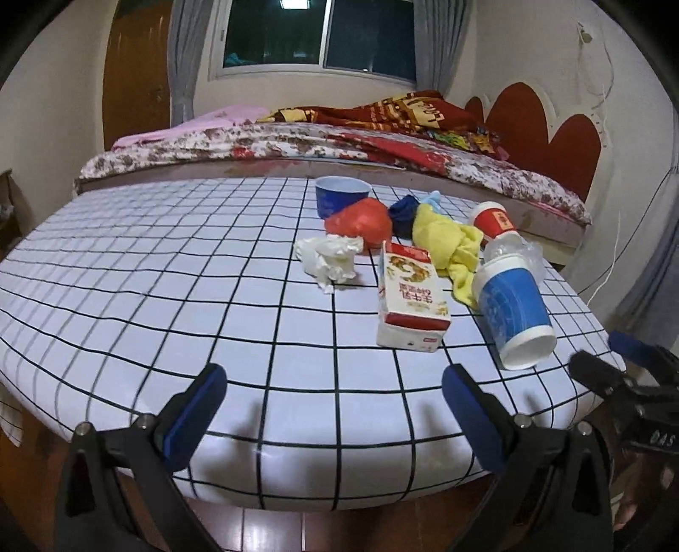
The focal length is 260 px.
<question>Cutting the print down the middle and keeping only the right piece, would you still have most of the blue cup @ <505, 290>?
(a) no
(b) yes</question>
<answer>(b) yes</answer>
<question>If the red paper cup @ <489, 217> and the blue cup @ <505, 290> swapped places, would the red paper cup @ <489, 217> end up closer to the camera than it is now?
(a) no
(b) yes</question>
<answer>(b) yes</answer>
<question>Suppose the arm on whichever side of the frame is closer handles the yellow cloth @ <453, 244>. Is that the right-side arm?
(a) no
(b) yes</question>
<answer>(b) yes</answer>
<question>Judging sizes from this photo as if everything were the same distance away, would you underestimate or overestimate the size of the red paper cup @ <489, 217> relative to the blue cup @ <505, 290>?
(a) underestimate
(b) overestimate</question>
<answer>(a) underestimate</answer>
